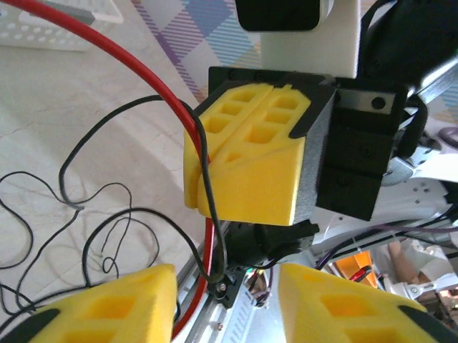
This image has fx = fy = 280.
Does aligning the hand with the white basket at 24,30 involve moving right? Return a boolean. false
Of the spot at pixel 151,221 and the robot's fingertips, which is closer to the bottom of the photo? the robot's fingertips
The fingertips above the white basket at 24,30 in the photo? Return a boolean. false
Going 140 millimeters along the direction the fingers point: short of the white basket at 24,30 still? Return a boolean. true
